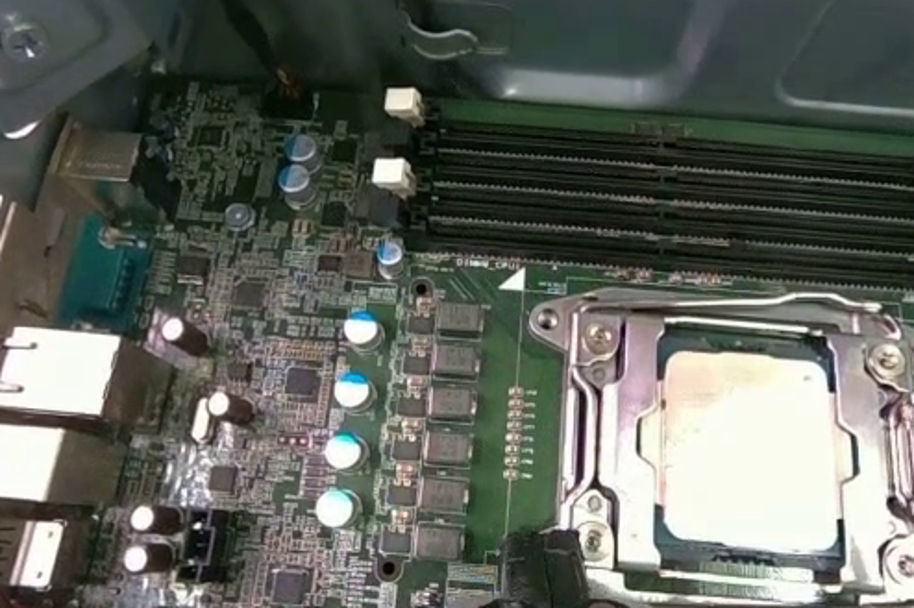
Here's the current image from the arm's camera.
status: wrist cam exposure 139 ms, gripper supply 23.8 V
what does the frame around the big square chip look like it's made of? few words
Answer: Shiny silver metal
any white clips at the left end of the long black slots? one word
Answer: Yes
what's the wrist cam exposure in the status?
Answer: The wrist cam exposure is 139 ms.
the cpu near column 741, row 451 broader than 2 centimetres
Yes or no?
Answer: Yes.
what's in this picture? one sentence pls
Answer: The inside of a computer case, with a green circuit board carrying a CPU in its socket, long black memory slots, capacitors and ports along the left edge.
